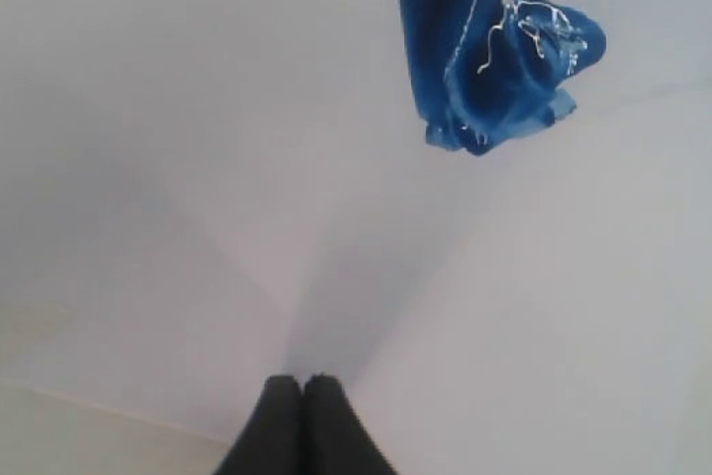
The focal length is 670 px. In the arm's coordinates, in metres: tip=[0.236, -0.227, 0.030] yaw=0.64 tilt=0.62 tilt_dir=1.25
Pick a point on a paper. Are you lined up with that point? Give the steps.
Paper: pixel (198, 223)
Going straight down, the gripper lands at: (273, 412)
Error right in the picture ~ -0.016 m
Error up in the picture ~ 0.036 m
Picture right, in the arm's axes = (cos(yaw), sin(yaw)) = (cos(0.64), sin(0.64)) = (0.802, 0.597)
Picture up, in the arm's axes = (-sin(yaw), cos(yaw)) = (-0.597, 0.802)
Move = error right * picture right + error up * picture up = -0.016 * (0.802, 0.597) + 0.036 * (-0.597, 0.802) = (-0.034, 0.019) m
Goal = tip + move = (0.236, -0.227) + (-0.034, 0.019) = (0.202, -0.208) m
Length of the move = sqrt((-0.034)**2 + 0.019**2) = 0.039 m
Lined up (within 0.02 m)? 0.039 >= 0.02, so no
